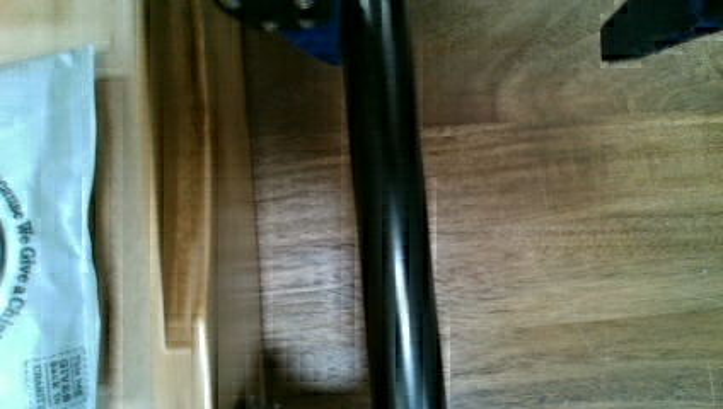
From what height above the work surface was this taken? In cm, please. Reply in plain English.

The camera is at 21.8 cm.

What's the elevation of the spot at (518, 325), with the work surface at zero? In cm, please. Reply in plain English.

It's 0.0 cm up.

